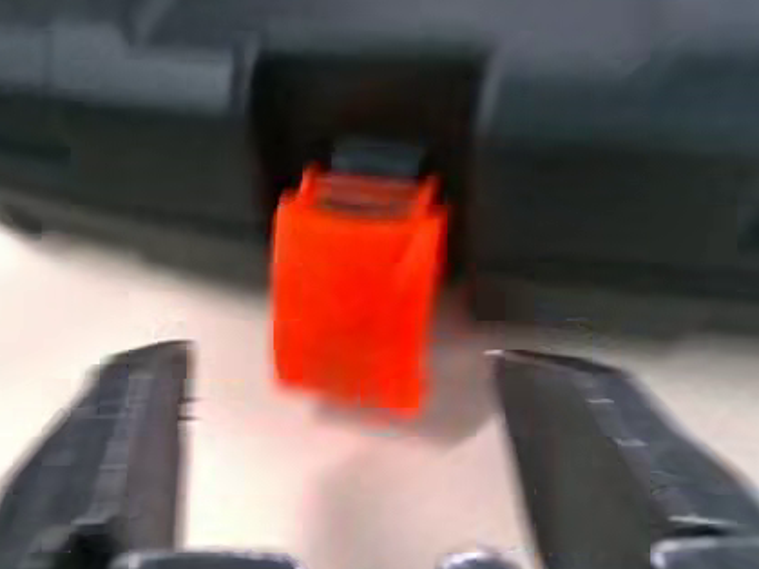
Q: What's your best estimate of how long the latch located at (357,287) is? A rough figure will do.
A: Roughly 4cm at its longest.
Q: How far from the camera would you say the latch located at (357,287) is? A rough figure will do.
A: I'd say 11cm.
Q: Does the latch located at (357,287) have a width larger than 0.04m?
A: No
